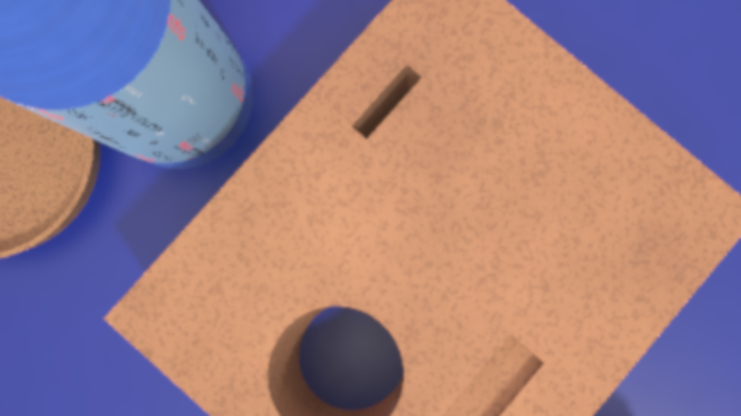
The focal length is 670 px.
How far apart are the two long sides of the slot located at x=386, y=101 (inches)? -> 0.3
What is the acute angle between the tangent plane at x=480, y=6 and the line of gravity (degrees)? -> 90
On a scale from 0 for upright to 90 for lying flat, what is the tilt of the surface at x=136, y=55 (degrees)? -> 0
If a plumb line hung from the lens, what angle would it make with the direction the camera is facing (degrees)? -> 7
